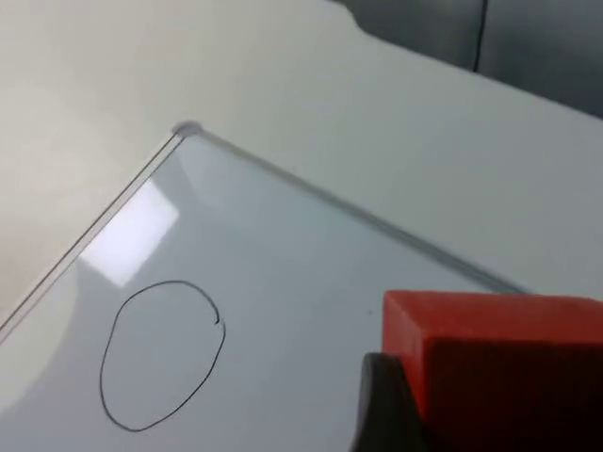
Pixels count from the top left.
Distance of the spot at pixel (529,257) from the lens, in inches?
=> 19.0 in.
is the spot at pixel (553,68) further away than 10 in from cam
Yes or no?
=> Yes.
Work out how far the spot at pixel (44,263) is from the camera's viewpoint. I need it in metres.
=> 0.544 m.
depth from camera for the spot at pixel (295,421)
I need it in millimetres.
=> 441 mm.
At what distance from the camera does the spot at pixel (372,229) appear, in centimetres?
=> 51.1 cm.
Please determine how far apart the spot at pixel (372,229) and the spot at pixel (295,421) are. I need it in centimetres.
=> 17.8 cm.
